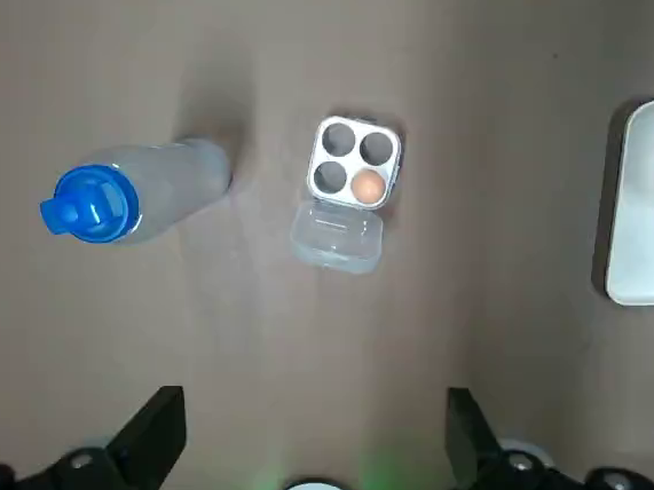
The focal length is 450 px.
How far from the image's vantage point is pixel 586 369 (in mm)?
629

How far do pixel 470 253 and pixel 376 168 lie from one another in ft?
0.580

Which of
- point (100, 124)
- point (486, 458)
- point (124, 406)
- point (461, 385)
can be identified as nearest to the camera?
point (486, 458)

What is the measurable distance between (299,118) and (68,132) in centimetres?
30.6

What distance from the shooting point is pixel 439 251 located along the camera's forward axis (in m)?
0.599

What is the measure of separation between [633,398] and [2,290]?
943mm

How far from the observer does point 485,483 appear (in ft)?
0.286

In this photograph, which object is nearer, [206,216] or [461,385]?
[206,216]

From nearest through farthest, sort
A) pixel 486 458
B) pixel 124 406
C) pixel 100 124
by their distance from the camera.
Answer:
pixel 486 458, pixel 100 124, pixel 124 406

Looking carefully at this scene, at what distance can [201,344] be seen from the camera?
2.166 ft

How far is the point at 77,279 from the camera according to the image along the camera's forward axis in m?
0.646

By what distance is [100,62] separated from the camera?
0.566m

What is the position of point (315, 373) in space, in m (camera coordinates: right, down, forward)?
(-0.017, 0.192, 0.661)

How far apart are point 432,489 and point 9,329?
0.698 m

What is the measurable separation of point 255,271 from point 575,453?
1.853 ft

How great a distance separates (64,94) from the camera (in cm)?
57.9

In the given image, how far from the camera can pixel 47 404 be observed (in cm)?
70.5

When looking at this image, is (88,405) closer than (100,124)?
No

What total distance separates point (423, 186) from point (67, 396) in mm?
629

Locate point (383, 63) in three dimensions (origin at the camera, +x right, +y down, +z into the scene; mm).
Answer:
(69, -222, 543)

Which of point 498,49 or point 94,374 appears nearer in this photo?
point 498,49

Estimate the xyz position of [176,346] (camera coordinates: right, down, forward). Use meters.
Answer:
(-0.222, 0.151, 0.664)

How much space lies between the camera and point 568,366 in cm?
63.0
